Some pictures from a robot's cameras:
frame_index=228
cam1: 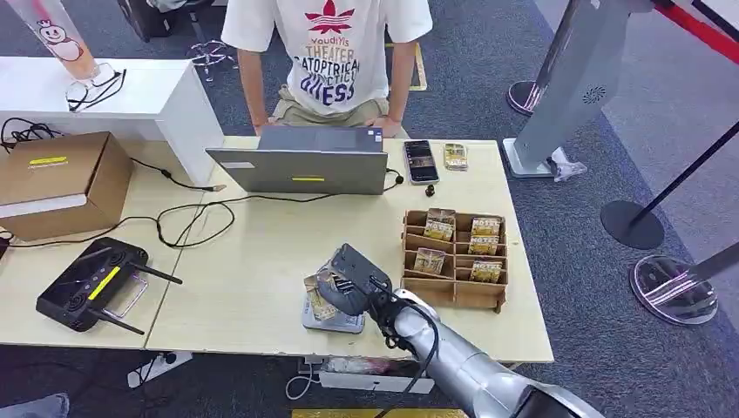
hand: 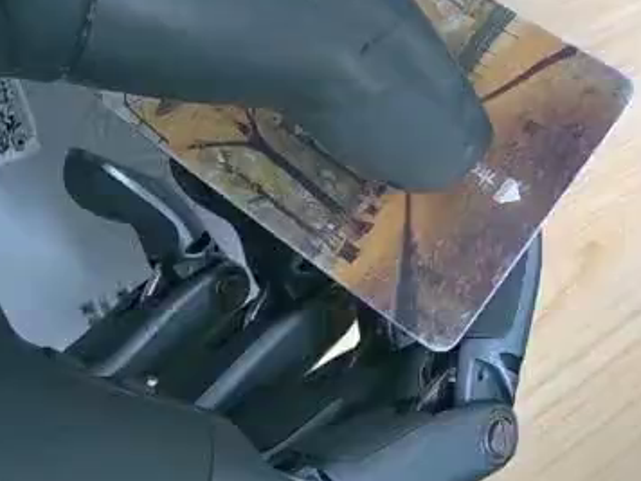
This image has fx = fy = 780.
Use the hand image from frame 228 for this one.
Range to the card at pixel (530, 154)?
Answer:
~122 mm
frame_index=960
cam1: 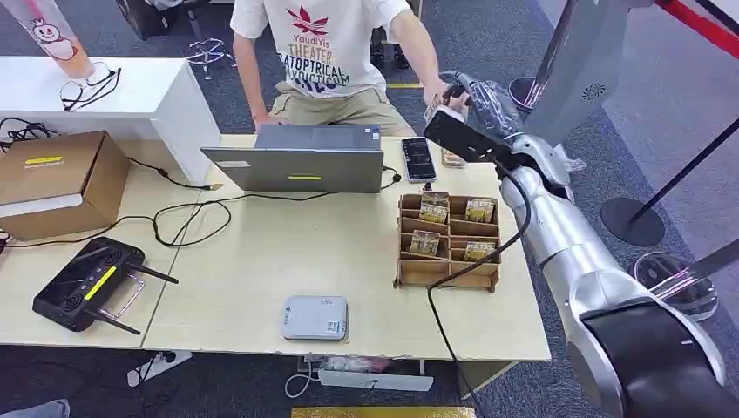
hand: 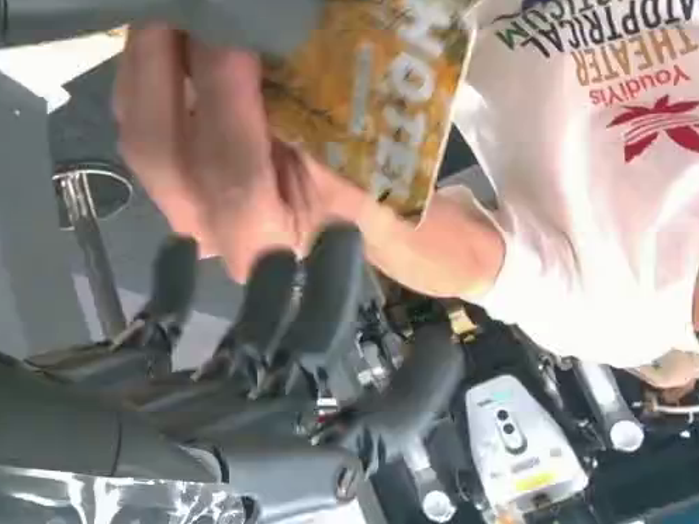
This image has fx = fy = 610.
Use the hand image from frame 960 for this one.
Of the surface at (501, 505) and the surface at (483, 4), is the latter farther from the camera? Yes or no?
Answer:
No
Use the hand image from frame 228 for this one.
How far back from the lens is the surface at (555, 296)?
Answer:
~262 mm
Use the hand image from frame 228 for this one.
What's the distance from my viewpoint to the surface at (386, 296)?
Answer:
~120 mm
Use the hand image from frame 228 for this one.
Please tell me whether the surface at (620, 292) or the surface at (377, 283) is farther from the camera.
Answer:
The surface at (620, 292)
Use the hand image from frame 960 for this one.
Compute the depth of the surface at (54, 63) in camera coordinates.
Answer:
~508 mm
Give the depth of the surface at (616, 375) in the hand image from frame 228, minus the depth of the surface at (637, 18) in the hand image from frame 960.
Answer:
-468 mm
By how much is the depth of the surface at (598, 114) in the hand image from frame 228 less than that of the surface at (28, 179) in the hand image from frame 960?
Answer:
1197 mm
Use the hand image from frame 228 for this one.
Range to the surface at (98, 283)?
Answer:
~207 mm
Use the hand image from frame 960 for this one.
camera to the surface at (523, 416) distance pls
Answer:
~1762 mm
